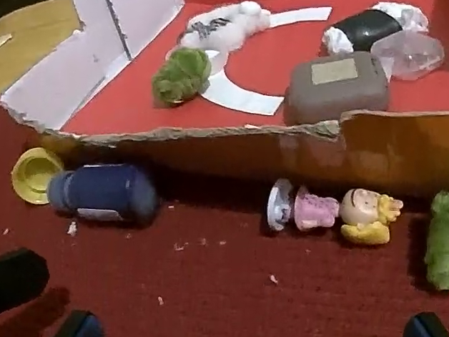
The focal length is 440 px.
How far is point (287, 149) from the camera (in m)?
0.149
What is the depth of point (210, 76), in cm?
26.7
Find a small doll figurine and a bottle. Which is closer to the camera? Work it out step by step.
Small doll figurine: pixel (367, 212), depth ≈ 15.5 cm
Bottle: pixel (116, 192), depth ≈ 18.5 cm
Compare the depths: 15.5 < 18.5
Closer to the camera: small doll figurine
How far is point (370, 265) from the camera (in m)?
0.157
